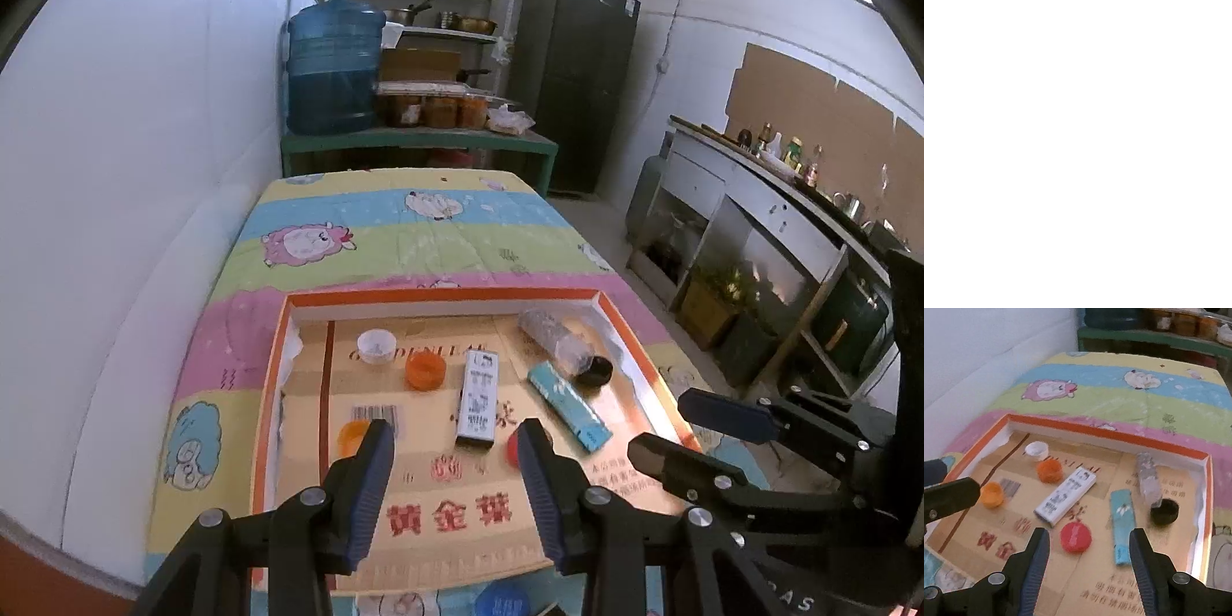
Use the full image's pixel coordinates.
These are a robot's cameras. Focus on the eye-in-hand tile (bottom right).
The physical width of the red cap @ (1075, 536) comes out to 3.3 cm.
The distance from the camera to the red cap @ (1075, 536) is 21.3 cm.
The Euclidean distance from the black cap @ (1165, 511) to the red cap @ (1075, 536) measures 9.3 cm.
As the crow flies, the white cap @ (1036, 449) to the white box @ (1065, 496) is 9.4 cm.
